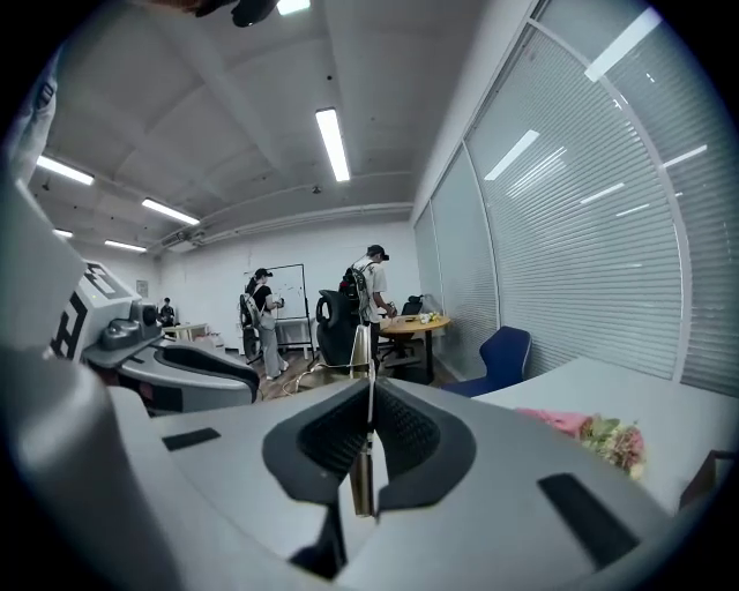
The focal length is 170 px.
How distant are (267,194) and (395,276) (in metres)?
2.939

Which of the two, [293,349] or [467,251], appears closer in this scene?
[467,251]

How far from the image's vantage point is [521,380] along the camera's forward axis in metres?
0.716

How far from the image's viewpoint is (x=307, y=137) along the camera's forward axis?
6.887 feet

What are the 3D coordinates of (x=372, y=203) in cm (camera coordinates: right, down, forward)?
(-4.6, -185.5, 336.9)

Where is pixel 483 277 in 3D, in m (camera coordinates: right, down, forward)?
(0.901, -0.133, 1.315)

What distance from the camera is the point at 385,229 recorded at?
11.606 ft

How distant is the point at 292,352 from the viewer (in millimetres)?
3454

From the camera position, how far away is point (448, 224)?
1846 mm

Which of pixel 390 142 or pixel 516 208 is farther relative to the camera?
pixel 390 142

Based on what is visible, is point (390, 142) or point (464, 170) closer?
point (464, 170)

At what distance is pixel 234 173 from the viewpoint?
2405 millimetres

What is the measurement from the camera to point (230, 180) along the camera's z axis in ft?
8.306

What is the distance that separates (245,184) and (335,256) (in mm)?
2500

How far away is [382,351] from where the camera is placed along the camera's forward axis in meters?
3.180

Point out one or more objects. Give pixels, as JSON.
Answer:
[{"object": "blade", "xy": [364, 463]}]

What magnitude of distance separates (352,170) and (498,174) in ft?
9.433

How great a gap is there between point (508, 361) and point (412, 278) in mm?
2676
